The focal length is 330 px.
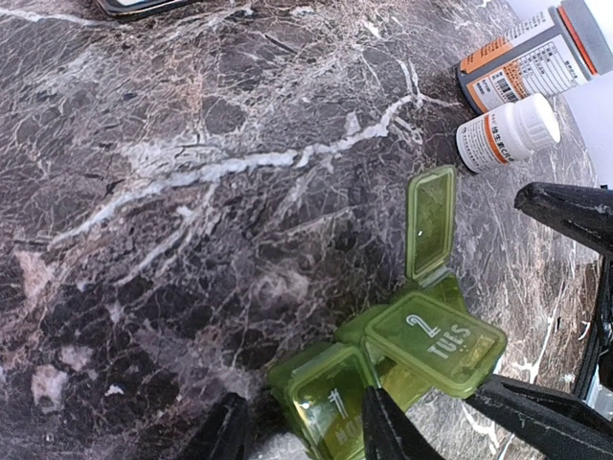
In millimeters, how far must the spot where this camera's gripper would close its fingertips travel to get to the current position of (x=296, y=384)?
13

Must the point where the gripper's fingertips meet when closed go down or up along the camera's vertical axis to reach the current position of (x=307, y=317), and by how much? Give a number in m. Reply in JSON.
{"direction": "up", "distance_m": 0.023}

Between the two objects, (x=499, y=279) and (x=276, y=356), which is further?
(x=499, y=279)

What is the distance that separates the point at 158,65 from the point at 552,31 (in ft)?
0.67

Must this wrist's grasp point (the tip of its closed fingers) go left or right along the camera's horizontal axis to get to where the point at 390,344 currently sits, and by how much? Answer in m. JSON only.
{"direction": "right", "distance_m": 0.025}

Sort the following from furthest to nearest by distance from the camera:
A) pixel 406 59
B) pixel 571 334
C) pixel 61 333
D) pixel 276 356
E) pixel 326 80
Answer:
pixel 571 334
pixel 406 59
pixel 326 80
pixel 276 356
pixel 61 333

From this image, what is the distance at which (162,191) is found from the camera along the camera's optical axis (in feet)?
0.33

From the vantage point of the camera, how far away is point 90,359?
0.269 feet

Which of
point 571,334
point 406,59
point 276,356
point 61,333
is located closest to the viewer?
point 61,333

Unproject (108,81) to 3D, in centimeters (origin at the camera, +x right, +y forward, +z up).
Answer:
(-6.8, 9.7, 5.4)

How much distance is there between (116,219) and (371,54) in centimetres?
14.8

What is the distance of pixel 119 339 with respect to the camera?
0.09 metres

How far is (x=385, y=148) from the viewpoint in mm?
149

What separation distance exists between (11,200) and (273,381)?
10.3 cm

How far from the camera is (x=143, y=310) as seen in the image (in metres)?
0.09

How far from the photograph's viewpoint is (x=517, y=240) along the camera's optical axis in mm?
197

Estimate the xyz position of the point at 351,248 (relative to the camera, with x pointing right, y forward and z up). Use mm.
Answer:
(21, 130, -7)

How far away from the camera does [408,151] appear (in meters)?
0.16

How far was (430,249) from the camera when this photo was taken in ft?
0.39

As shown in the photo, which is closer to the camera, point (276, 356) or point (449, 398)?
point (276, 356)

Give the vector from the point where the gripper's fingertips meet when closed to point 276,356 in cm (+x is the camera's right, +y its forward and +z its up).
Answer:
(-1.0, 1.7, 1.0)

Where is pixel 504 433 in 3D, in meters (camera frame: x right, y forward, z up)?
(0.143, 0.167, -0.140)

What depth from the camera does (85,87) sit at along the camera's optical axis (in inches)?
3.64

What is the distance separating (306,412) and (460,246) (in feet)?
0.40

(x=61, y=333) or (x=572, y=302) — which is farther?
(x=572, y=302)

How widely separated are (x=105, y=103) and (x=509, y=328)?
246 mm

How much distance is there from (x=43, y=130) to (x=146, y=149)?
3.9 centimetres
